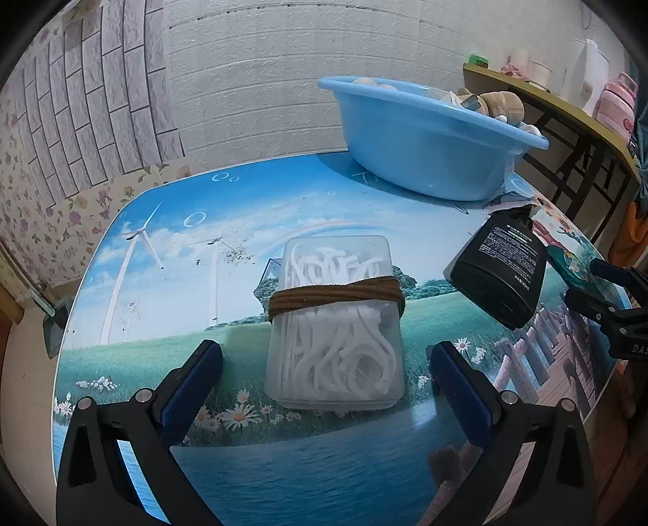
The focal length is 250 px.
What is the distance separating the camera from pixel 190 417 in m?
0.07

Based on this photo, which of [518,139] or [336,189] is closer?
[518,139]

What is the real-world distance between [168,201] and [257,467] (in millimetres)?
251

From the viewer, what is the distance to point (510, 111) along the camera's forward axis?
7.01 inches

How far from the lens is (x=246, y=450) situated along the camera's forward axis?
0.268 ft

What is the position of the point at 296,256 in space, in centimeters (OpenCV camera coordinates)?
(-1.4, -0.7, 12.0)

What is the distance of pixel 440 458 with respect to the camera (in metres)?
0.08

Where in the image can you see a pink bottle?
[616, 103]

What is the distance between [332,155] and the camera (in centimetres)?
27.7

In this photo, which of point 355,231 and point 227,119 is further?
point 227,119

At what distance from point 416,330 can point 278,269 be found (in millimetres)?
89

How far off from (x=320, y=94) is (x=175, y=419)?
72.4 centimetres

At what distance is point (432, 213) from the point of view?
0.20 m

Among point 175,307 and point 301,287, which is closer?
point 301,287

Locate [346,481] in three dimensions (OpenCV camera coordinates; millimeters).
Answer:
(9, 85, 74)

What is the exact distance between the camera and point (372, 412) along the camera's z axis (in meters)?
0.10

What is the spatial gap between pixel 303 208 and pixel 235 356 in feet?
0.42

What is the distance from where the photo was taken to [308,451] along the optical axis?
8.3 cm
